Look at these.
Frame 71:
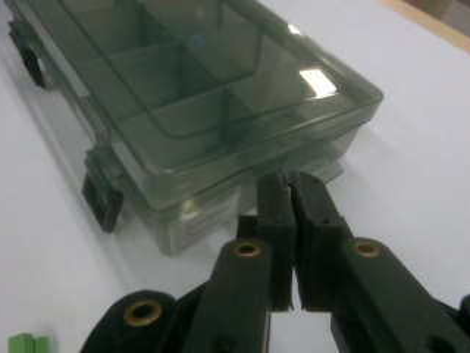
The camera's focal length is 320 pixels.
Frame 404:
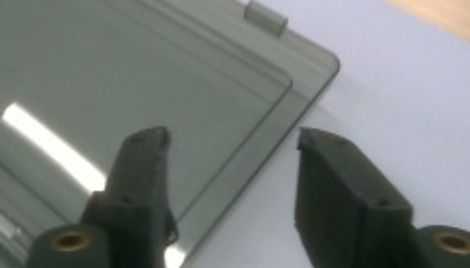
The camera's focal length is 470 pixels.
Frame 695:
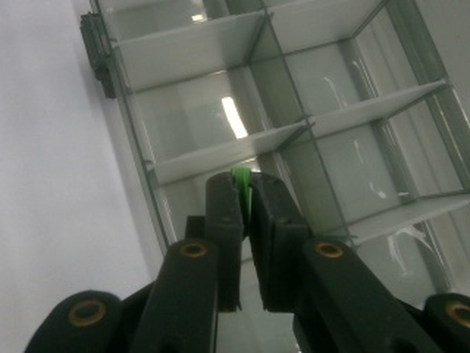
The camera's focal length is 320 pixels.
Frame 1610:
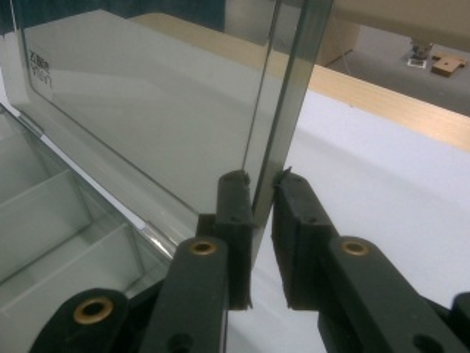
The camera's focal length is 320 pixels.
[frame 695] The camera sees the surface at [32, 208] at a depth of 14 centimetres.
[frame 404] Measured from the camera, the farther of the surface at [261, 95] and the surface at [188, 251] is the surface at [261, 95].
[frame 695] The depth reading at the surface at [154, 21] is 16 centimetres.
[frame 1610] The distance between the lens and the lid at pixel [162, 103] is 12 centimetres.
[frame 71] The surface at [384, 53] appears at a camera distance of 29 centimetres.
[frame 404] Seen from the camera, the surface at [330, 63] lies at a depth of 24 centimetres.
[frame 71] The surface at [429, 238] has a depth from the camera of 17 centimetres.
